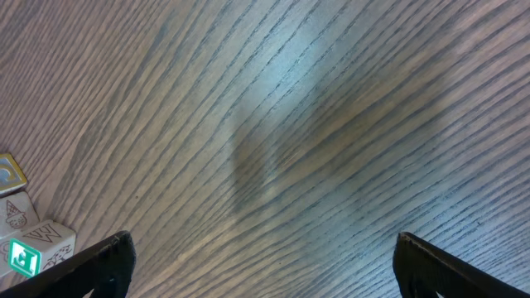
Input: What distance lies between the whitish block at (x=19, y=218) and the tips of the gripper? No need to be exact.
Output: 247 millimeters
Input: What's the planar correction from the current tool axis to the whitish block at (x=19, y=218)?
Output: left by 208 millimeters, down by 78 millimeters
